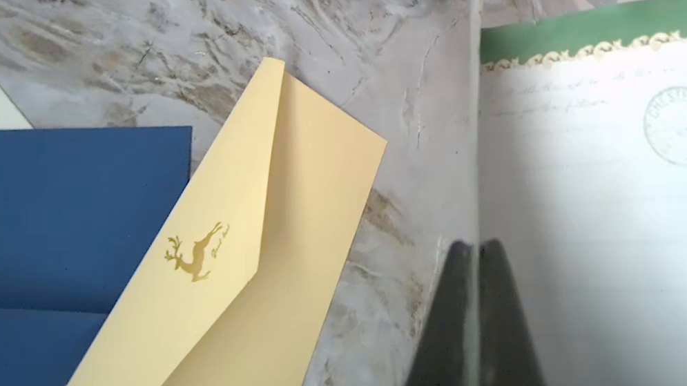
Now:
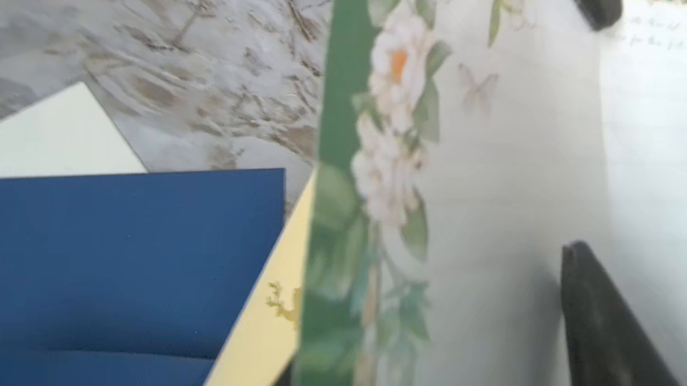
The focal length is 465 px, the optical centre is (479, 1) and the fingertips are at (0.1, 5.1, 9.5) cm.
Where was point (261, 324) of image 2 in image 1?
[157, 278]
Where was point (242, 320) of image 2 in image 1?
[138, 274]
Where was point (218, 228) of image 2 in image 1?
[114, 186]
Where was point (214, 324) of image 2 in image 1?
[108, 279]
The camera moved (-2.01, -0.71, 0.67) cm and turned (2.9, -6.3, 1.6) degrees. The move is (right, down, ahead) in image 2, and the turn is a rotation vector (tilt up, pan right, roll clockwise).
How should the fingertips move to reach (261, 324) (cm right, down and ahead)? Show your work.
Same point in image 1: (157, 278)
Lens distortion: small
Corrected for the turn = (157, 278) rotated by (-2.9, 6.3, -1.6) degrees = (227, 299)
Shift in x = 227 - 261 = -34 px
Pixels from centre = 227 - 479 = -252 px
Depth = (focal length * move right - pixels from centre * move ahead) / shift = (465 * (-2.01) - (-252) * 0.67) / (-34) = (-934.65 - (-168.84)) / (-34) = -765.81 / (-34) = 22.5 cm
Right of the camera ~ -10.6 cm
Down from the camera ~ 14.6 cm
Offset = (right, down, depth) - fingertips = (-10.6, 14.6, 22.5) - (0.1, 5.1, 9.5) = (-10.7, 9.5, 13.0) cm
If I closed now, would that point be between the fingertips? no
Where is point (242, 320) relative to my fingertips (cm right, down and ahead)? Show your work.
Same point in image 1: (138, 274)
Lens distortion: small
Corrected for the turn = (138, 274) rotated by (-2.9, 6.3, -1.6) degrees = (210, 294)
Shift in x = 210 - 242 = -32 px
Pixels from centre = 210 - 479 = -269 px
Depth = (focal length * move right - pixels from centre * move ahead) / shift = (465 * (-2.01) - (-269) * 0.67) / (-32) = (-934.65 - (-180.23)) / (-32) = -754.42 / (-32) = 23.6 cm
Right of the camera ~ -12.1 cm
Down from the camera ~ 15.1 cm
Offset = (right, down, depth) - fingertips = (-12.1, 15.1, 23.6) - (0.1, 5.1, 9.5) = (-12.2, 10.0, 14.1) cm
If I closed now, would that point be between the fingertips? no
